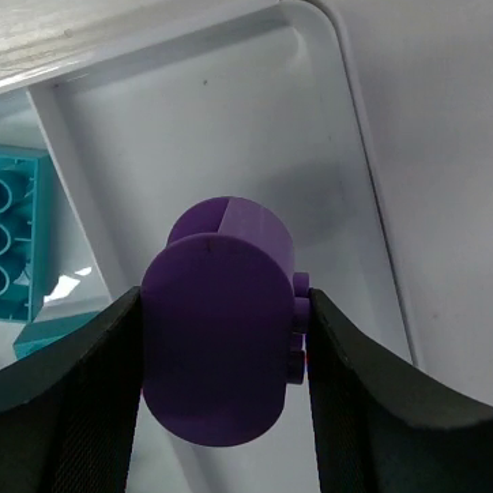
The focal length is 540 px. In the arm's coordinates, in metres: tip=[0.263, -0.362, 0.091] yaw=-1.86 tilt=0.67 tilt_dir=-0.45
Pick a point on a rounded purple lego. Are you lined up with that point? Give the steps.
Rounded purple lego: at (215, 339)
Spot straight below the gripper: (226, 296)
Gap right in the image ≈ -0.004 m
Gap up in the image ≈ -0.002 m
Image right, in the arm's axes = (cos(yaw), sin(yaw)) = (cos(-1.86), sin(-1.86)) = (-0.285, -0.958)
Image up, in the arm's axes = (-sin(yaw), cos(yaw)) = (0.958, -0.285)
Move = gap right · image right + gap up · image up = -0.004 · (-0.285, -0.958) + (-0.002) · (0.958, -0.285) = (-0.001, 0.004) m
Target = tip + move = (0.263, -0.362) + (-0.001, 0.004) = (0.262, -0.358) m
Length of the move = √((-0.001)² + 0.004²) = 0.004 m
Lined up (within 0.02 m)? 0.004 < 0.02, so yes
